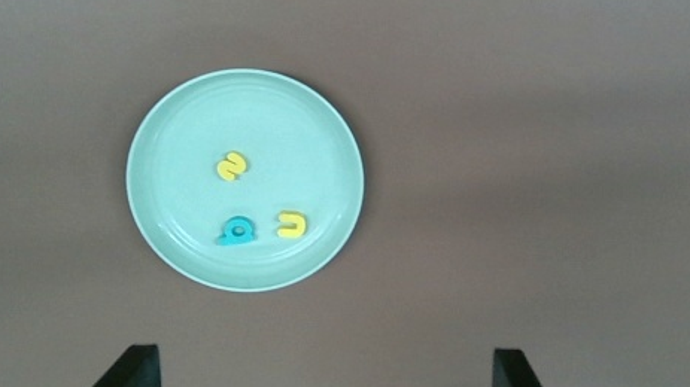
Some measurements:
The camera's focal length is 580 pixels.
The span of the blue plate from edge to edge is 8 inches.
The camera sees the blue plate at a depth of 20 inches.
